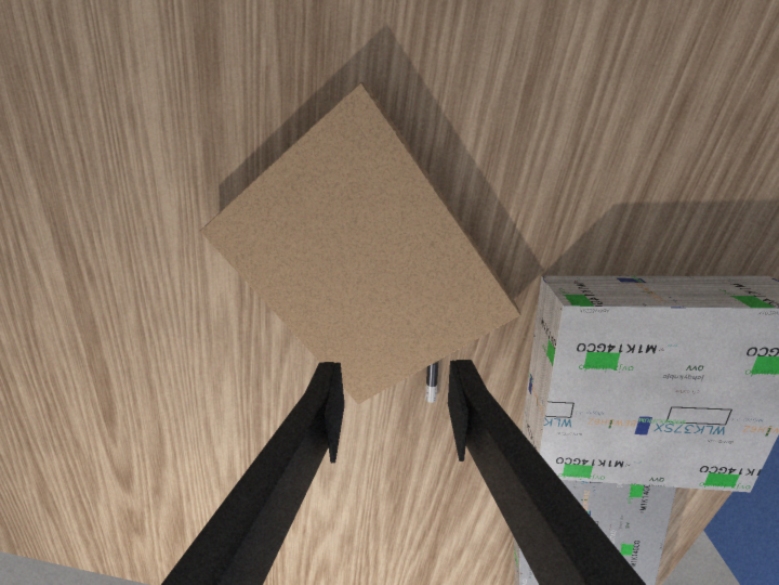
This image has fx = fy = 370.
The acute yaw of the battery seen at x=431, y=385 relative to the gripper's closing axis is 88 degrees.
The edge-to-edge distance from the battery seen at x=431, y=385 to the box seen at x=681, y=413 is 8cm.
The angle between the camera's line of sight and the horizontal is 66 degrees.
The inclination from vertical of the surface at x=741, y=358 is 90 degrees.
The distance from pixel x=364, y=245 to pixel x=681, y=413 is 26cm.
